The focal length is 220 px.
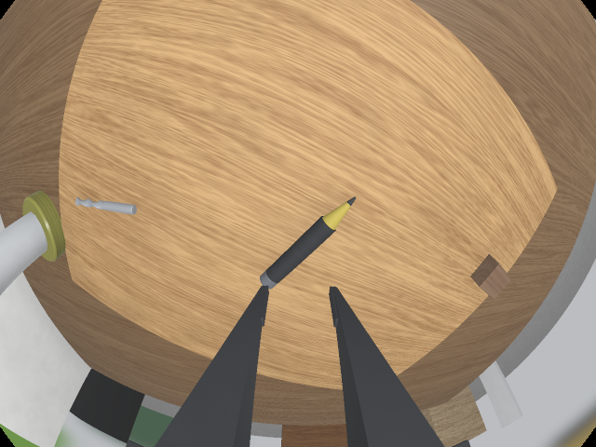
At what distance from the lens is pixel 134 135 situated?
0.404 ft

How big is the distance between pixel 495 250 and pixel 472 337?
0.178 m

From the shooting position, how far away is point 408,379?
0.922 ft

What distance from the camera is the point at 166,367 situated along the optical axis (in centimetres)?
27.1

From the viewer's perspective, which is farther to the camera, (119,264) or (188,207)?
(119,264)

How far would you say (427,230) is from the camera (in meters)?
0.155

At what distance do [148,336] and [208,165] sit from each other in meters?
0.259

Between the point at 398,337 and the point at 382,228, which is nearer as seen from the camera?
the point at 382,228

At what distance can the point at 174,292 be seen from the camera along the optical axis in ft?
0.609

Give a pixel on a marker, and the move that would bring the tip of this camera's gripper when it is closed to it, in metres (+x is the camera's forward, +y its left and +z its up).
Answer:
[304, 246], offset (0.013, -0.004, 0.026)

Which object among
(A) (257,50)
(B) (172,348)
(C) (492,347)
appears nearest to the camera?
(A) (257,50)

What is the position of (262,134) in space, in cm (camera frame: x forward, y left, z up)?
(12.7, 2.2, 5.4)

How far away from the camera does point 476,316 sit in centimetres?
21.4

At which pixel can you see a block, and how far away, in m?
[491,277], 0.156 m

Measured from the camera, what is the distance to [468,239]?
159 millimetres

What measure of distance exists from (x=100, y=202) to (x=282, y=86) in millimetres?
176

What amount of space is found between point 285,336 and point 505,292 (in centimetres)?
29.2

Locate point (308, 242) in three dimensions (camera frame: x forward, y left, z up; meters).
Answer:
(0.145, -0.007, -0.012)

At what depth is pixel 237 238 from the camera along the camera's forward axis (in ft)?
0.521
